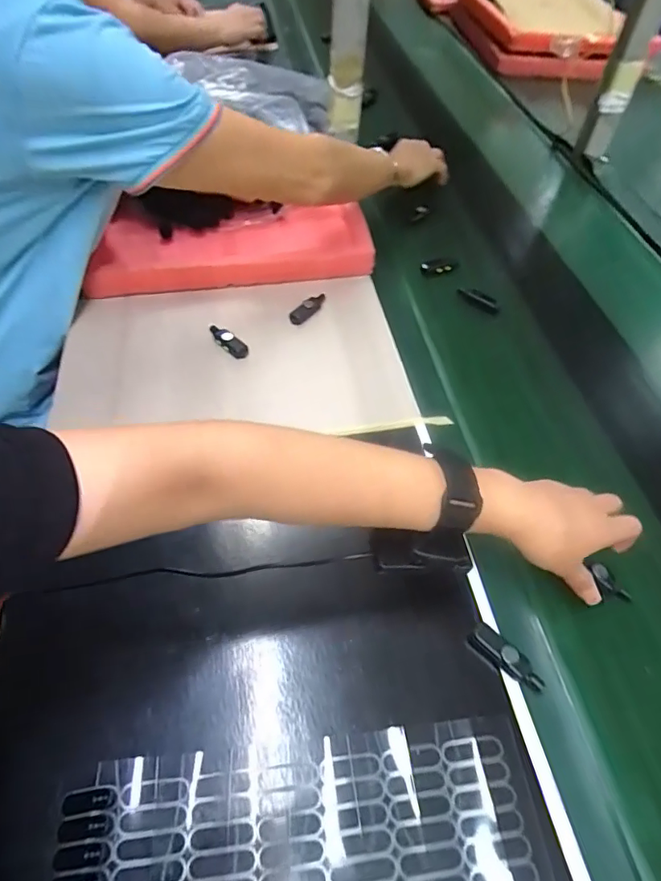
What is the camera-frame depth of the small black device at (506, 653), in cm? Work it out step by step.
Edge pixels: (470, 631), (543, 688)
True size across the view ≈ 6.7 cm
Size in the image = √((543 - 470)² + (688 - 631)²) = 93 px
Focal length ≈ 520 px
Distance = focal length · true size / size in the image = 520 · 6.7 / 93 = 37.5 cm
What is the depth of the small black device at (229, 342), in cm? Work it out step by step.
Edge pixels: (210, 326), (247, 356)
True size across the view ≈ 5.4 cm
Size in the image = √((247 - 210)² + (356 - 326)²) = 48 px
Distance = focal length · true size / size in the image = 520 · 5.4 / 48 = 58.5 cm
